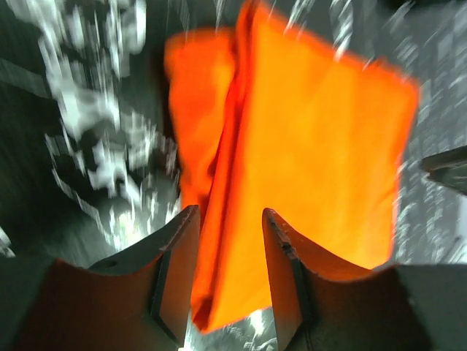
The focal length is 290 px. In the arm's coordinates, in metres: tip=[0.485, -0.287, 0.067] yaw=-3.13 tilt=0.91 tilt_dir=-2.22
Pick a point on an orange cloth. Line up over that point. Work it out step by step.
Orange cloth: pixel (290, 129)
Spot straight below the gripper: (192, 198)
Gap right in the picture ~ 0.075 m
Gap up in the picture ~ 0.042 m
Picture right, in the arm's axes = (cos(yaw), sin(yaw)) = (cos(-3.13), sin(-3.13)) = (-1.000, -0.012)
Picture up, in the arm's axes = (-sin(yaw), cos(yaw)) = (0.012, -1.000)
Move = gap right * picture right + gap up * picture up = 0.075 * (-1.000, -0.012) + 0.042 * (0.012, -1.000) = (-0.074, -0.043) m
Target = tip + move = (0.485, -0.287) + (-0.074, -0.043) = (0.411, -0.330) m
Distance to move = sqrt((-0.074)**2 + (-0.043)**2) = 0.086 m
Lined up already (within 0.02 m)? 0.086 >= 0.02, so no
